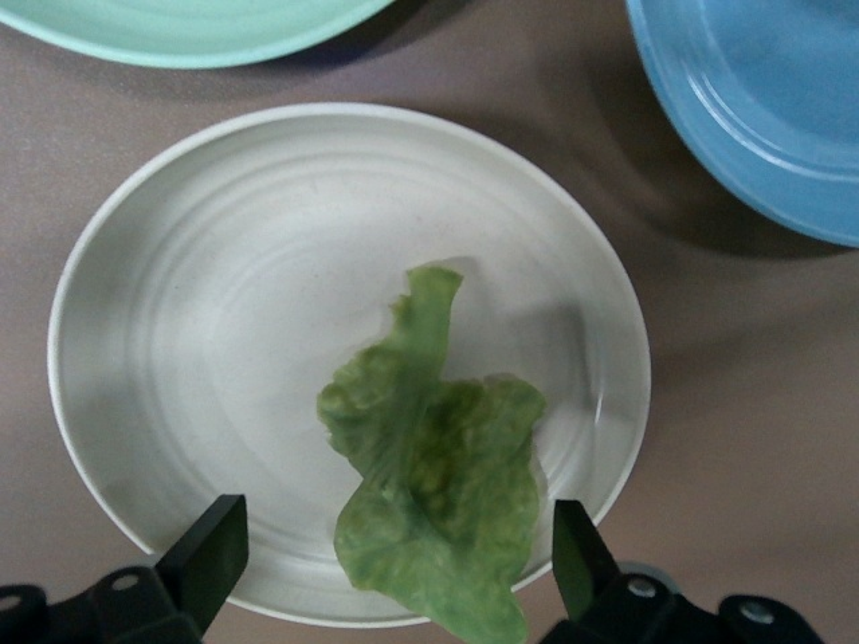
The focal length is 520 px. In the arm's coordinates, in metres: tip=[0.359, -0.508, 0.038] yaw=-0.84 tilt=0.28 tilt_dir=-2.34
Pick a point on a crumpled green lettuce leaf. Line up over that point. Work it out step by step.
Crumpled green lettuce leaf: pixel (430, 498)
Going straight down, the gripper lands at: (401, 514)
Offset right in the picture ~ 0.010 m
Offset up in the picture ~ 0.002 m
Picture right, in the arm's axes = (cos(yaw), sin(yaw)) = (cos(-0.84), sin(-0.84)) = (0.667, -0.745)
Picture up, in the arm's axes = (-sin(yaw), cos(yaw)) = (0.745, 0.667)
Move = offset right * picture right + offset up * picture up = 0.010 * (0.667, -0.745) + 0.002 * (0.745, 0.667) = (0.008, -0.006) m
New position = tip + move = (0.359, -0.508) + (0.008, -0.006) = (0.367, -0.514) m
Distance to move = sqrt(0.008**2 + (-0.006)**2) = 0.010 m
Lined up to begin with (within 0.02 m)? 0.010 < 0.02, so yes
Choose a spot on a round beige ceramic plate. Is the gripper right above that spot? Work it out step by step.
Round beige ceramic plate: pixel (203, 309)
Going straight down, the gripper lands at: (401, 514)
Offset right in the picture ~ -0.068 m
Offset up in the picture ~ 0.059 m
Picture right, in the arm's axes = (cos(yaw), sin(yaw)) = (cos(-0.84), sin(-0.84)) = (0.667, -0.745)
Picture up, in the arm's axes = (-sin(yaw), cos(yaw)) = (0.745, 0.667)
Move = offset right * picture right + offset up * picture up = -0.068 * (0.667, -0.745) + 0.059 * (0.745, 0.667) = (-0.001, 0.090) m
New position = tip + move = (0.359, -0.508) + (-0.001, 0.090) = (0.358, -0.418) m
Distance to move = sqrt((-0.001)**2 + 0.090**2) = 0.090 m
Lined up (within 0.02 m)? 0.090 >= 0.02, so no
